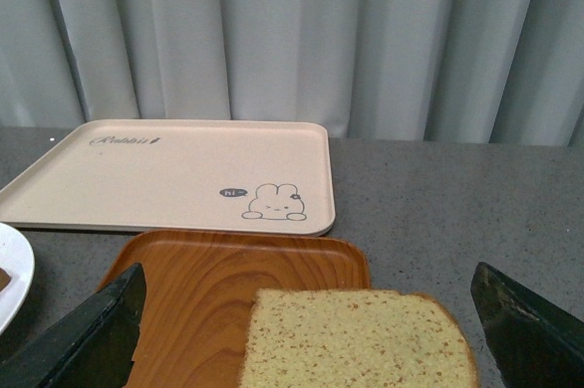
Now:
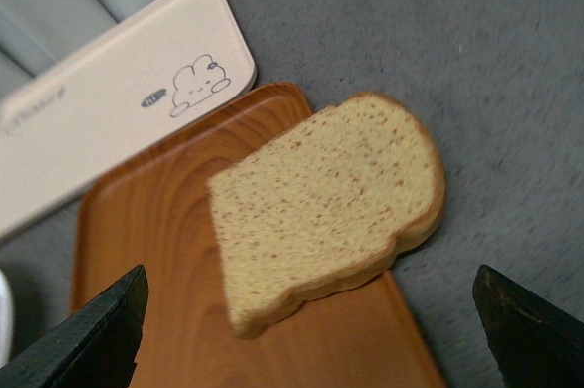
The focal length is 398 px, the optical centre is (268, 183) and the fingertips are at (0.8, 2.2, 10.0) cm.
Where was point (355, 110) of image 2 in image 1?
[416, 307]
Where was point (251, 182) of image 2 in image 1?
[299, 314]
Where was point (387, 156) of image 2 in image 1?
[433, 362]
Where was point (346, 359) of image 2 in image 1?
out of view
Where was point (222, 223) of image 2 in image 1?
[257, 335]
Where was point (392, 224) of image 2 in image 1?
out of view
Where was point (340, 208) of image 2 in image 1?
[376, 384]
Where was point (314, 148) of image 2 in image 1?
[369, 318]
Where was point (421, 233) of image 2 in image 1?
out of view
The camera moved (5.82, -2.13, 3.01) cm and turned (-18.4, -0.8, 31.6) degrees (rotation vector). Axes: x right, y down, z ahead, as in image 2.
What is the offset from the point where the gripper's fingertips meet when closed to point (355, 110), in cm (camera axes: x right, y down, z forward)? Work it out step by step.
Match in image 1: (416, 307)
Lens distortion: small
Corrected for the turn = (416, 307) rotated by (18.4, 0.8, -31.6) degrees = (429, 86)
Disparity in x = 429 - 355 = 74 px
Pixels from centre = 429 - 268 = 161 px
Depth = (focal length * move right - pixels from centre * move ahead) / disparity = (398 * 5.82 - 161 * 3.01) / 74 = (2316.36 - 484.61) / 74 = 1831.75 / 74 = 24.8 cm
Right of the camera = (x - centre x) * depth / focal length = (355 - 268) * 24.8 / 398 = 5.4 cm
Down from the camera = (y - centre y) * depth / focal length = (110 - 183) * 24.8 / 398 = -4.5 cm
Offset = (right, down, depth) - fingertips = (5.4, -4.5, 24.8) - (0.8, 2.2, 10.0) = (4.6, -6.7, 14.8) cm
If I closed now, would that point be between the fingertips? no
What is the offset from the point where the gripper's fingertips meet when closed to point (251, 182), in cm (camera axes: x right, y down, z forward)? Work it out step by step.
Match in image 1: (299, 314)
Lens distortion: small
Corrected for the turn = (299, 314) rotated by (18.4, 0.8, -31.6) degrees = (331, 153)
Disparity in x = 331 - 251 = 80 px
Pixels from centre = 331 - 268 = 63 px
Depth = (focal length * move right - pixels from centre * move ahead) / disparity = (398 * 5.82 - 63 * 3.01) / 80 = (2316.36 - 189.63) / 80 = 2126.73 / 80 = 26.6 cm
Right of the camera = (x - centre x) * depth / focal length = (251 - 268) * 26.6 / 398 = -1.1 cm
Down from the camera = (y - centre y) * depth / focal length = (182 - 183) * 26.6 / 398 = -0.1 cm
Offset = (right, down, depth) - fingertips = (-1.1, -0.1, 26.6) - (0.8, 2.2, 10.0) = (-1.9, -2.3, 16.6) cm
If I closed now, would that point be between the fingertips? no
